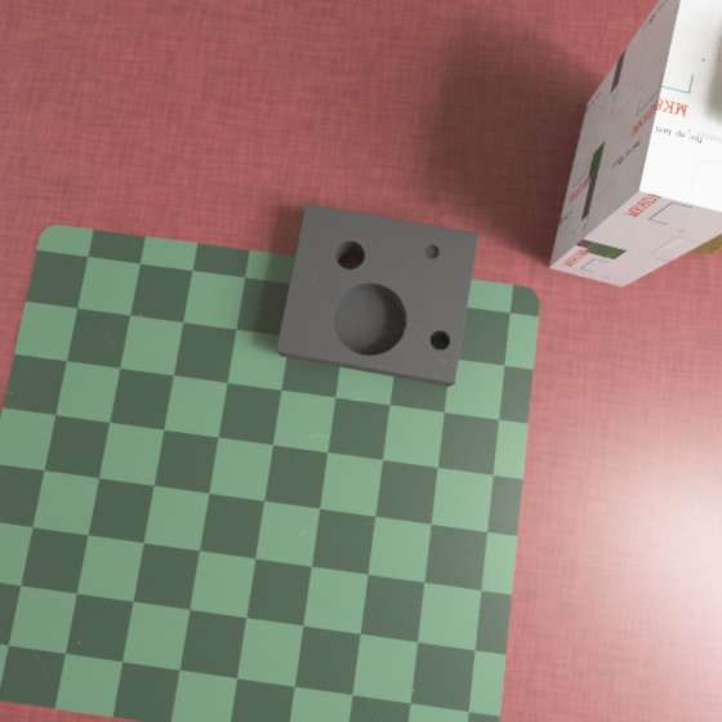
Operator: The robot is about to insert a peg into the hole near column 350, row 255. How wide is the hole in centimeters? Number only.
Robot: 1.6
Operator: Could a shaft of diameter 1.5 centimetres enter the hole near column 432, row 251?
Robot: nope
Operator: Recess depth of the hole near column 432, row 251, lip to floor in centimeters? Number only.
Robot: 0.3
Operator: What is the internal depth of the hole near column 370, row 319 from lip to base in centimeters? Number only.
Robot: 1.3
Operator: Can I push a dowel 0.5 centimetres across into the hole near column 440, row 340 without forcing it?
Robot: yep
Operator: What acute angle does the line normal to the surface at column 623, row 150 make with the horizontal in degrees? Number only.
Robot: 0
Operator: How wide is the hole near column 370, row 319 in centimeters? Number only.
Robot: 4.0
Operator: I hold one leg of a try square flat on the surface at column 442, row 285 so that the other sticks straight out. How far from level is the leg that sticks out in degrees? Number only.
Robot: 90
